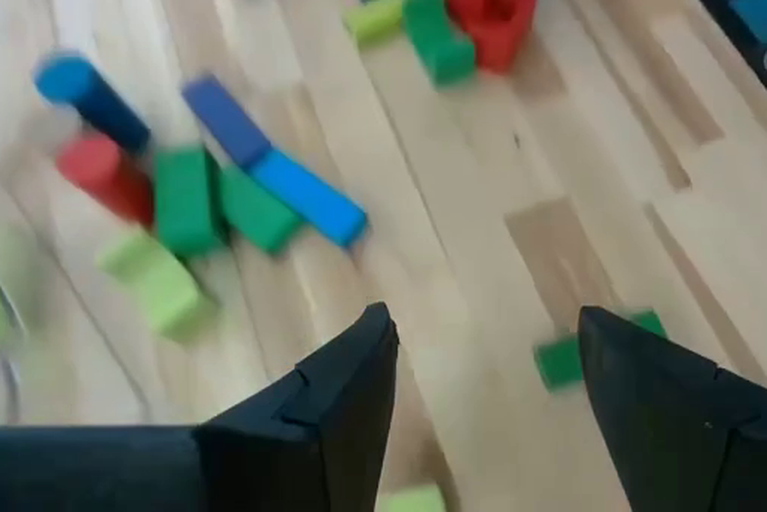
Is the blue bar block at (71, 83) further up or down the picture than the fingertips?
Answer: Up
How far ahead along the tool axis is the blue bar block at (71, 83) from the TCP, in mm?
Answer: Approximately 180 mm
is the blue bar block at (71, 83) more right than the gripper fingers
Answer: No
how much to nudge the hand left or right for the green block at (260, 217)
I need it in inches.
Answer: 4.7 in to the left
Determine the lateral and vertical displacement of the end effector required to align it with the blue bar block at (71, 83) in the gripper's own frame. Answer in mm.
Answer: 215 mm to the left, 50 mm up
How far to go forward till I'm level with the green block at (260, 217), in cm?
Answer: Approximately 18.0 cm
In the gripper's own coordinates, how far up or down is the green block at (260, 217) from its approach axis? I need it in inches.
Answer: 1.0 in down
